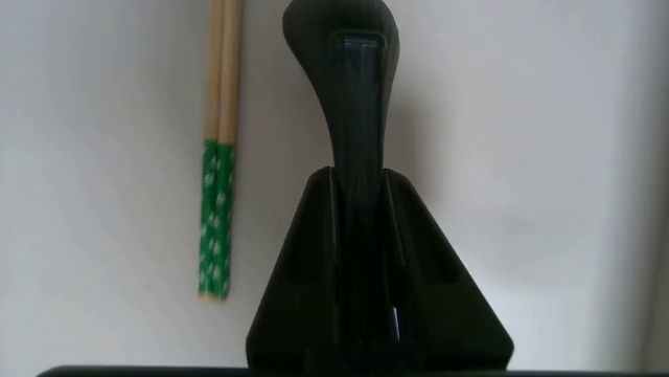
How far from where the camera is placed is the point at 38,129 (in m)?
0.14

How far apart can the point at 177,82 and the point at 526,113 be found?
0.16 metres

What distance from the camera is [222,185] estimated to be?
0.488 ft

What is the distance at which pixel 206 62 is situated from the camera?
146 millimetres

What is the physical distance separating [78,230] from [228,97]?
9.0 centimetres

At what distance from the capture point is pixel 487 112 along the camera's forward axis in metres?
0.16

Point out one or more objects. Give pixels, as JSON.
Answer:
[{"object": "dark spoon", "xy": [343, 42]}]

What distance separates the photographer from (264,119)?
15.1cm

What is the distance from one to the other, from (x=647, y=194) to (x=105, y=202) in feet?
0.85

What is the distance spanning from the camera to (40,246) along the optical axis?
151 millimetres

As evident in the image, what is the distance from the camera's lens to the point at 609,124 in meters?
0.16

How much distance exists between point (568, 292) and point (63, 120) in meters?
0.25

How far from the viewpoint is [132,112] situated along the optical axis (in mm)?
147

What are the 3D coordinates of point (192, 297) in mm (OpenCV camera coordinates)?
(-65, 51, 160)

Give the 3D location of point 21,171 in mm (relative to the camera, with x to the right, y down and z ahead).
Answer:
(-134, -7, 147)
